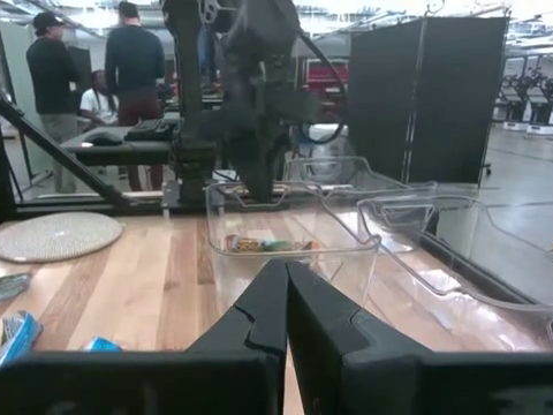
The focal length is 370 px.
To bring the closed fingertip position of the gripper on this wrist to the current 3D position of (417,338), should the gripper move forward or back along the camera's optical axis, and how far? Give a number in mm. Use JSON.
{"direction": "forward", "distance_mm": 288}

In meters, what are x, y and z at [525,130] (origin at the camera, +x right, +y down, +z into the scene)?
(3.034, -0.935, 4.784)

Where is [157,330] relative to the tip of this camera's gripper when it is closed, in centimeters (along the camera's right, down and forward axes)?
(-12.9, 11.1, 27.9)

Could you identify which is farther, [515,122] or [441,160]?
[515,122]

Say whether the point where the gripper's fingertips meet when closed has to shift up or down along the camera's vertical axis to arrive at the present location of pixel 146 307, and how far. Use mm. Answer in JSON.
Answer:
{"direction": "down", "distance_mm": 97}

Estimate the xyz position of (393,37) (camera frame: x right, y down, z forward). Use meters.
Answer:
(1.097, -1.604, 3.620)

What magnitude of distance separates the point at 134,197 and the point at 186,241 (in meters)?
0.232

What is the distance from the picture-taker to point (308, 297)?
0.080 metres

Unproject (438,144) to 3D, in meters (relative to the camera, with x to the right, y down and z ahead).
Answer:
(1.572, -0.613, 3.779)

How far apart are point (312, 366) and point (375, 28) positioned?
4116mm

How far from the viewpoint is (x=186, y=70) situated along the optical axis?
0.645 m

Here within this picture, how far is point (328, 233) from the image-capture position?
655 millimetres

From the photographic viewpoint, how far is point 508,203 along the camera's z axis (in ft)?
12.298

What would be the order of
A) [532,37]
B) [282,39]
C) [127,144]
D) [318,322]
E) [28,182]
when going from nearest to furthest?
[318,322], [282,39], [127,144], [28,182], [532,37]

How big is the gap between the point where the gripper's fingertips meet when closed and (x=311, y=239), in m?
0.538

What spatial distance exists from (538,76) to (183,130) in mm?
5292

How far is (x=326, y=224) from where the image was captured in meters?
0.681

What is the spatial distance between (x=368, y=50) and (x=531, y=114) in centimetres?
241.0

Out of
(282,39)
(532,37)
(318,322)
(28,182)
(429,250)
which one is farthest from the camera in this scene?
(532,37)

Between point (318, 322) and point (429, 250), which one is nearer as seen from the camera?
point (318, 322)

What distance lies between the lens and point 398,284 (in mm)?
503

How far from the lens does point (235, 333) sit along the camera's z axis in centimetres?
6.3

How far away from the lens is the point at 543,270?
2.442m

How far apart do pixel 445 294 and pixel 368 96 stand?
3.716 m

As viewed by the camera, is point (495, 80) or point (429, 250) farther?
point (495, 80)

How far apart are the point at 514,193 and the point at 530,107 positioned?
53.52 inches

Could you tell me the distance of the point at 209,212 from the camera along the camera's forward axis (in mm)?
650
